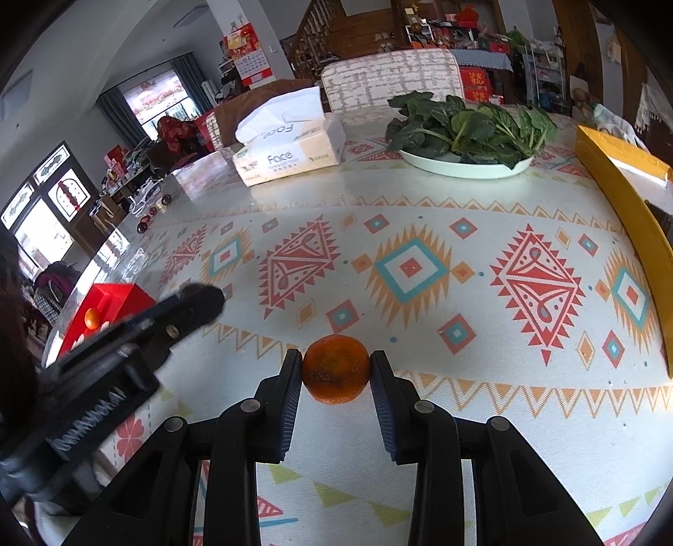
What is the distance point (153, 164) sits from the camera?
252.9 cm

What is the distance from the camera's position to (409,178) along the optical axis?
0.769ft

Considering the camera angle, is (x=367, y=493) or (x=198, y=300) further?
(x=198, y=300)

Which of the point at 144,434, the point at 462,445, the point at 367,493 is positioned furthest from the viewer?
the point at 144,434

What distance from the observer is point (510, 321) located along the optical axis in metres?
0.122

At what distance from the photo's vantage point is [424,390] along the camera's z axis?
119 millimetres

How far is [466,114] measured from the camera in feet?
0.595

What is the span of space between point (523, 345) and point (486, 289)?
4.3cm

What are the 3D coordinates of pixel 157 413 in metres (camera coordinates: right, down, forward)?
(-0.142, 0.100, 0.157)

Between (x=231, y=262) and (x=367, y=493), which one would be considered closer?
(x=367, y=493)

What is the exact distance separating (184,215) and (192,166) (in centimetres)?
43.3

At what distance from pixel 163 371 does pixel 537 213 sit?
34.6 centimetres

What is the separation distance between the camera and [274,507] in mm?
99

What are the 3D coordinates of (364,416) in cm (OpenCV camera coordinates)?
(1.6, 6.5, 12.0)

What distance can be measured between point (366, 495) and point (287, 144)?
1.101 ft

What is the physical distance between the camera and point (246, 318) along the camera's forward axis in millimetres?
188

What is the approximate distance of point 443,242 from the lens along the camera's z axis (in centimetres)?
17.2

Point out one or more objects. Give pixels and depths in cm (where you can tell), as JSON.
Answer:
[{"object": "orange fruit", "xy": [91, 317]}, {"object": "tray", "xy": [118, 294], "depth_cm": 28.1}, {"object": "small orange mandarin", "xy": [335, 368], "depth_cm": 10.8}]
